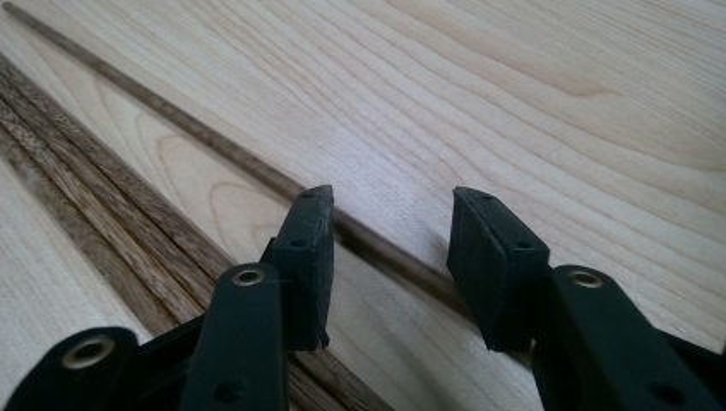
Q: Could you estimate how far the surface at (348, 196) is from the camera? No need to be exact. Don't use digits.
A: one hundred twenty millimetres
Q: Could you estimate how far the surface at (389, 303) is from the camera? No need to be exact. Don't use digits.
A: one hundred four millimetres
Q: Could you estimate how far the surface at (31, 321) is from the camera? No need to be exact. Don't use digits.
A: one hundred one millimetres
Q: Could you estimate how far the surface at (24, 79) is from the camera? No need to be exact. Don't use digits.
A: one hundred thirty-nine millimetres
Q: Could you estimate how far the surface at (384, 190) is from the camera? No need to be exact. Don't use digits.
A: one hundred twenty-one millimetres
Q: Could you estimate how far the surface at (432, 144) is from the camera? No need to be exact. Don't use digits.
A: one hundred thirty millimetres
Q: Camera-to-surface at (579, 232) range? No need to be exact. Don't use digits.
A: one hundred fourteen millimetres
